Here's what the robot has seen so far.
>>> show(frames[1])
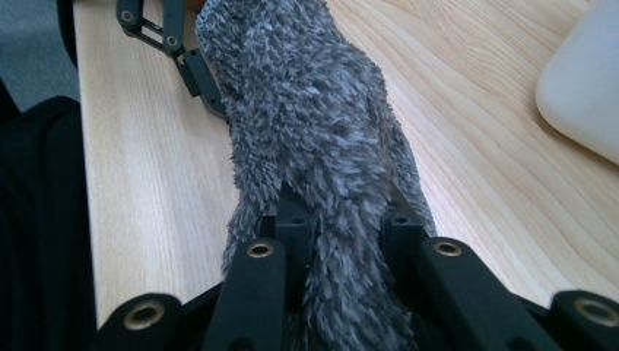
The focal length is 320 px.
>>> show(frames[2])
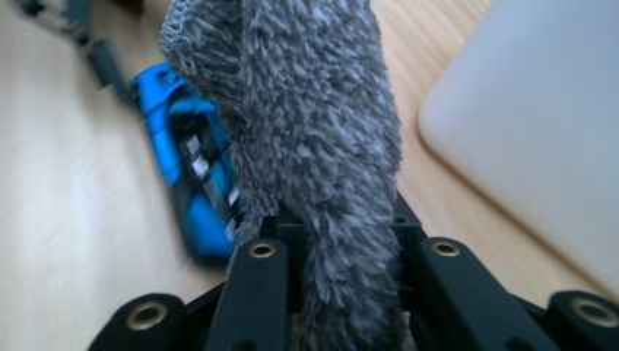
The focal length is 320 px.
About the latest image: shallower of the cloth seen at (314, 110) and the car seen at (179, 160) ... cloth
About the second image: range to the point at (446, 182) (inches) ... 9.2
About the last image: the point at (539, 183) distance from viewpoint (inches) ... 7.6
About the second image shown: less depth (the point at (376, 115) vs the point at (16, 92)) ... point at (376, 115)
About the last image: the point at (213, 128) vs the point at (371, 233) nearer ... point at (371, 233)
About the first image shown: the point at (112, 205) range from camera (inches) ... 6.6
